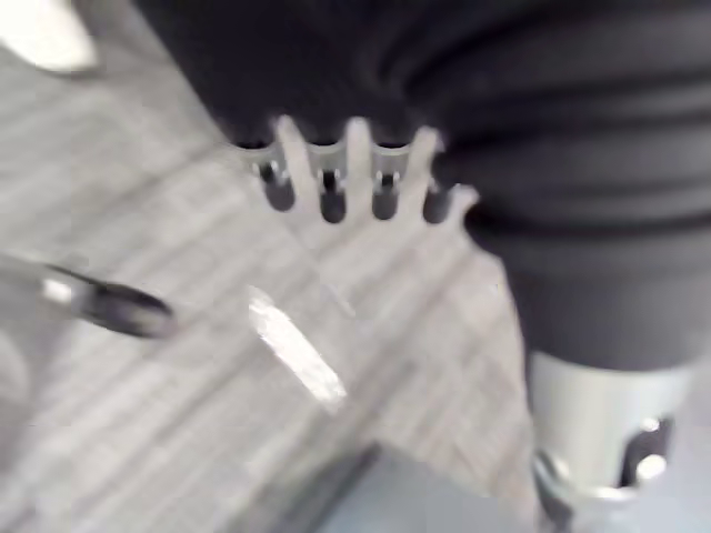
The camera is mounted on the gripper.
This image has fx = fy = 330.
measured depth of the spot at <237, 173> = 59.9 cm
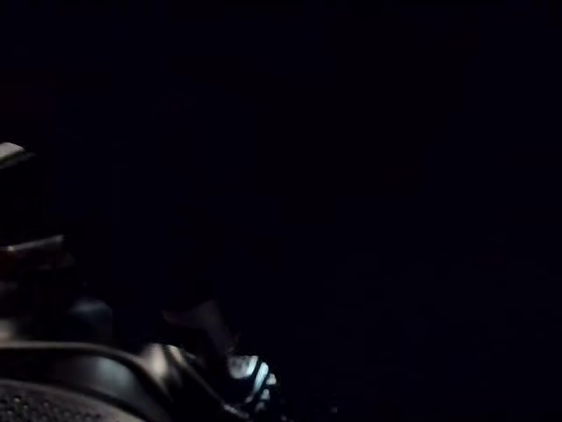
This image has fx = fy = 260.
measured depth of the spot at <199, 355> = 8.0 cm
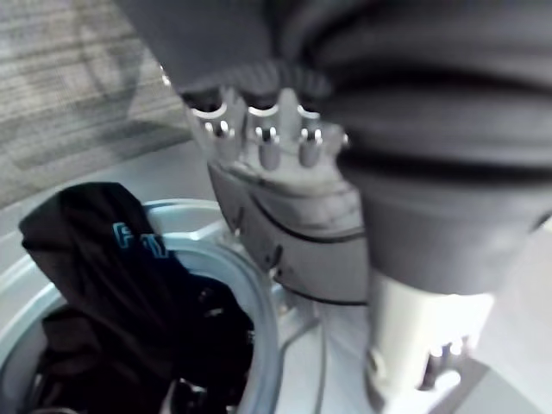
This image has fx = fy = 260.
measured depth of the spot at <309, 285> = 28.7 cm
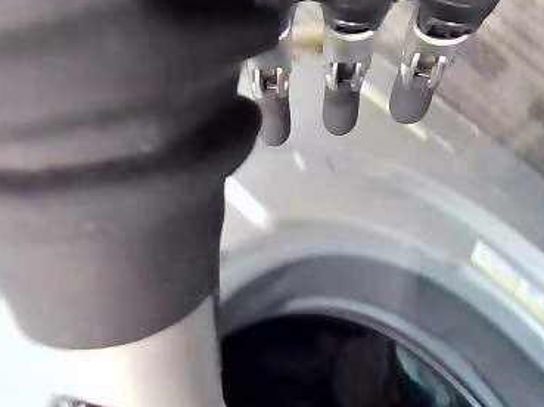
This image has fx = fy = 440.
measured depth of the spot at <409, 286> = 31.8 cm
